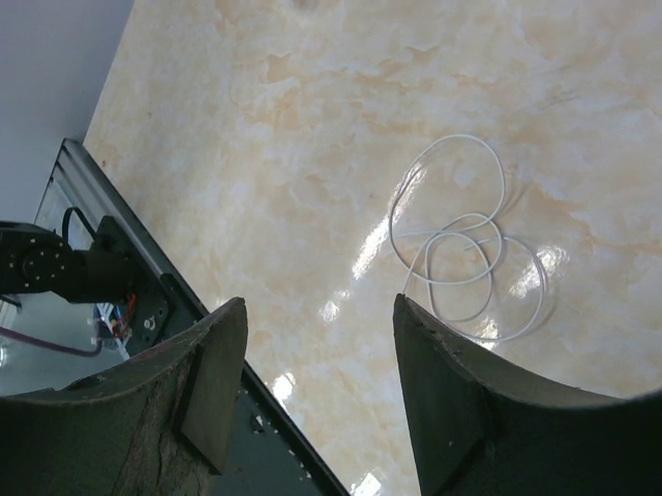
Estimate the camera's range to the spot at (524,102). Answer in a sentence. Answer: The range from the camera to the spot at (524,102) is 25.7 cm.
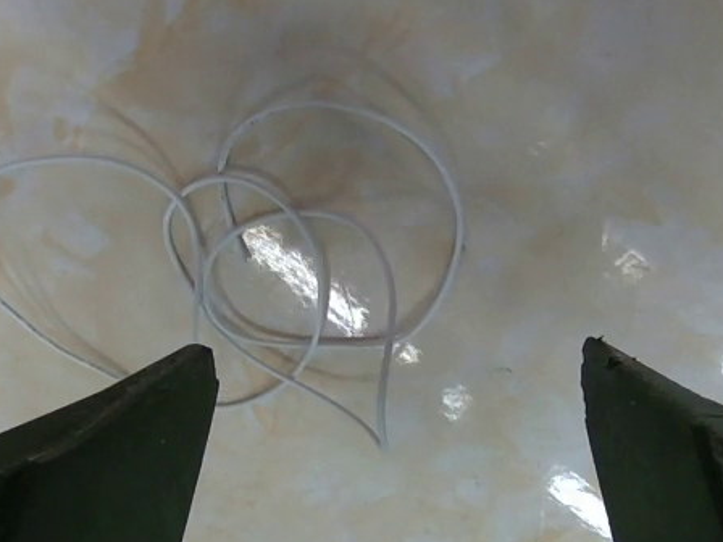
Estimate the camera's range to the spot at (273,268). Answer in a sentence. Answer: The range from the camera to the spot at (273,268) is 18.4 cm.
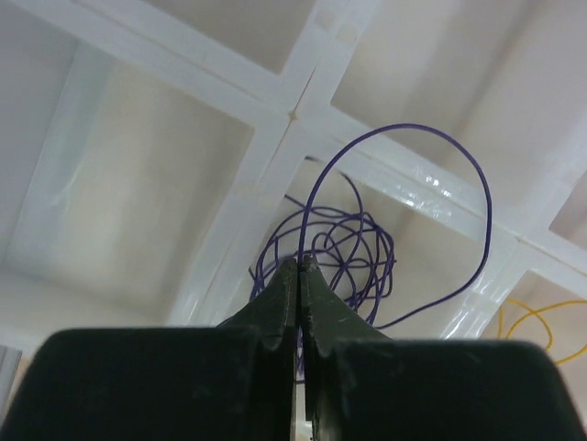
Estimate the camera's range to the spot at (488,139). Answer in a sentence. Answer: The range from the camera to the spot at (488,139) is 20.3 cm.
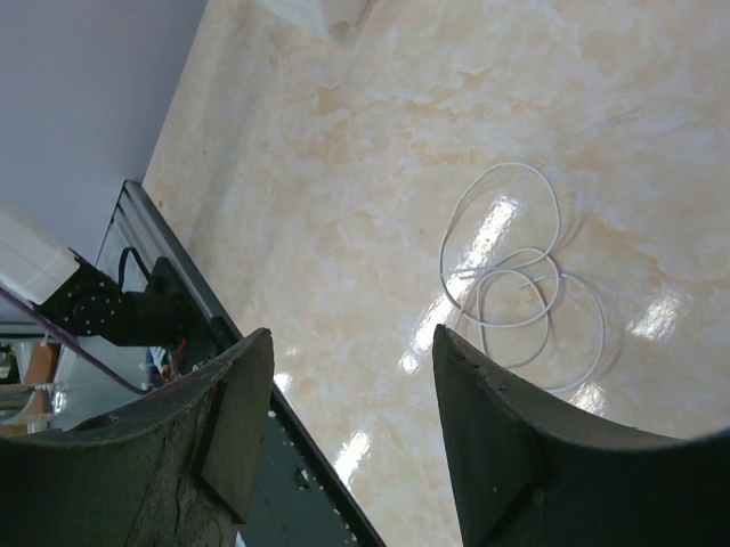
Estimate the camera's range to the spot at (680,104). Answer in a sentence. Answer: The range from the camera to the spot at (680,104) is 22.5 cm.
